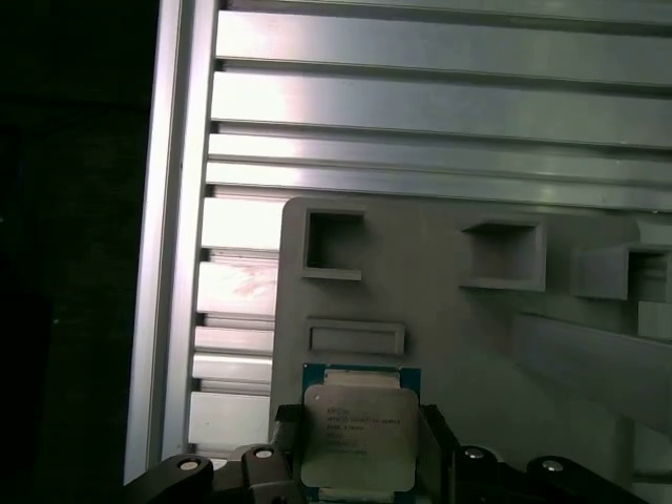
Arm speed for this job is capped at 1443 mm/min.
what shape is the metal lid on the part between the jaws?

It's roughly square with rounded corners.

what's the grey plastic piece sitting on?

It's on a silver metal surface with long parallel grooves.

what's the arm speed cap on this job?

The arm speed is capped at 1443 mm/min.

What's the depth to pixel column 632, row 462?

24.7 cm

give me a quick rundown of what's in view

A black gripper at the bottom of the frame is holding a CPU with a metal lid and a green-blue board edge. Behind it is a grey plastic fixture with raised walls and pockets, on grooved metal. The left side of the view is mostly dark.

